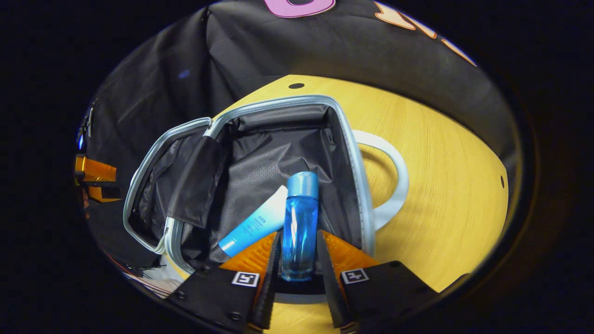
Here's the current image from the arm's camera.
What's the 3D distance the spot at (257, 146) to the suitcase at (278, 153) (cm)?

5.5

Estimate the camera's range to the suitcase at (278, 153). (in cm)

25.1

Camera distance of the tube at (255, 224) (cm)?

15.9

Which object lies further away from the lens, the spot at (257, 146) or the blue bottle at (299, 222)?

spot at (257, 146)

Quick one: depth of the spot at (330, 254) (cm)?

9.1

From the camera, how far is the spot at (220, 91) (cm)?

65.4

